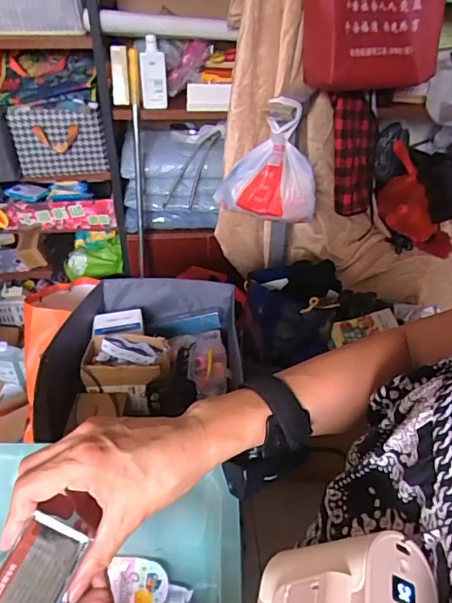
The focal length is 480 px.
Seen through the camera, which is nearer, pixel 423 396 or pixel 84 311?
pixel 423 396

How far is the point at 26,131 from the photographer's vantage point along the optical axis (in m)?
1.27

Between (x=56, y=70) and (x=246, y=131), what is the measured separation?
1.854 ft

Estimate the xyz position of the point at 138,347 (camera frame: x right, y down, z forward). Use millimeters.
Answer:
(-163, 87, 891)

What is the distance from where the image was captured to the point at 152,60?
126.0 cm

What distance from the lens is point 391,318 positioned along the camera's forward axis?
3.927 feet

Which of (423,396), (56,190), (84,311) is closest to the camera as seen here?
(423,396)

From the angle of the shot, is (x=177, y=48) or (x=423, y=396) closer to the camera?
(x=423, y=396)

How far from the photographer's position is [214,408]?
0.34 metres

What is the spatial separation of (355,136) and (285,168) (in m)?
0.27

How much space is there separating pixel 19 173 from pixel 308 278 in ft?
2.90

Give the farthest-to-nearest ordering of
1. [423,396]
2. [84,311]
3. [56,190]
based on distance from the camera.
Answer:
[56,190] > [84,311] > [423,396]

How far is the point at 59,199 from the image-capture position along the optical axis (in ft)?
4.67

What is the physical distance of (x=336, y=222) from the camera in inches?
58.02

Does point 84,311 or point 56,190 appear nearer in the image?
point 84,311

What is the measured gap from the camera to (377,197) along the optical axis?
4.876 ft

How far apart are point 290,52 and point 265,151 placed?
0.24 meters

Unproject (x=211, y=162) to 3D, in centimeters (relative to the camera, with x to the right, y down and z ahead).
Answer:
(-4.6, -43.1, 147.8)

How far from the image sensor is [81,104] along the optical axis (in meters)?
1.27

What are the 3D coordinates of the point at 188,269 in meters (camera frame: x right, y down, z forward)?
(-0.124, -0.104, 1.561)

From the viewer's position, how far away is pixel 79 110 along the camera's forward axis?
1.28m

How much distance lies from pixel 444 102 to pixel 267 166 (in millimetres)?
637

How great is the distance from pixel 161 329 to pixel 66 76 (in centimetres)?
80.3
